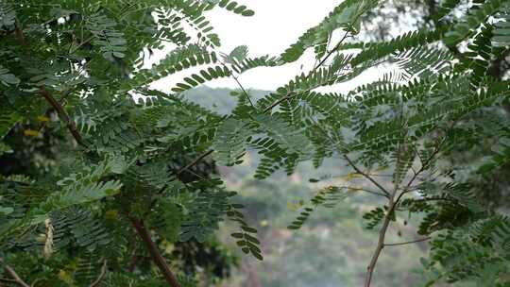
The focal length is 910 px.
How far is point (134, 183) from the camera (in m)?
1.75
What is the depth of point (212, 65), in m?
1.69
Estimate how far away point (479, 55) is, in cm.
176.8
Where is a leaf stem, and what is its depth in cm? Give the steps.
Pixel: (408, 242)
Endpoints: (384, 245), (431, 237)
Size in pixels = sqrt((431 - 384)^2 + (245 - 237)^2) = 48 px
Physical size: about 10.4 cm
Depth = focal length * physical size / size in pixels = 910 * 10.4 / 48 = 197.2 cm
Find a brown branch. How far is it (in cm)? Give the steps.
Pixel: (62, 116)
Endpoints: (41, 87), (86, 146)
Size in pixels = sqrt((86 - 41)^2 + (146 - 87)^2) = 74 px
Physical size: about 14.4 cm
Depth = focal length * physical size / size in pixels = 910 * 14.4 / 74 = 177.1 cm
